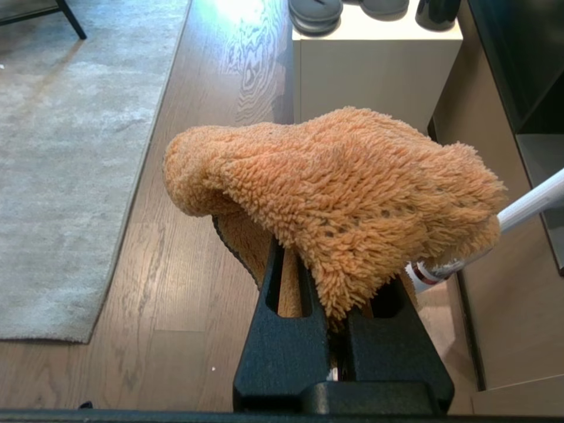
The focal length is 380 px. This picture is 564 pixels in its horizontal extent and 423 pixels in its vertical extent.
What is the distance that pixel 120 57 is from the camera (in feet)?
4.756

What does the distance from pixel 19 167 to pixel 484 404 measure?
4.739 ft

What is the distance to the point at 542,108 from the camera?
67.1 cm

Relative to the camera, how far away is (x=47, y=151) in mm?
1223

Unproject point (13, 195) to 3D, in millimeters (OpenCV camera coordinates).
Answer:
(-820, -49, 1141)

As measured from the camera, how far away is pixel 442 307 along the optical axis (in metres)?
0.942

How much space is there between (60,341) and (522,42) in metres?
1.230

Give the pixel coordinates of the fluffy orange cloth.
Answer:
(337, 187)

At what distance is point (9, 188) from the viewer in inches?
45.32

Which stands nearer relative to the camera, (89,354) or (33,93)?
(89,354)

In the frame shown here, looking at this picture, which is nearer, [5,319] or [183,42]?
[5,319]

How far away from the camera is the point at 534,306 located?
635 mm

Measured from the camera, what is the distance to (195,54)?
57.24 inches

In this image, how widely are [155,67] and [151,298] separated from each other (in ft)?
2.963

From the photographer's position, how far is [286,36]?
1515 mm

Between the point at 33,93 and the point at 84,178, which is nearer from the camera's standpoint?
the point at 84,178

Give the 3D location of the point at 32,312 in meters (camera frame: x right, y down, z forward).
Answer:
(-0.644, 0.259, 0.958)

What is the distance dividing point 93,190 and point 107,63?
1.933ft
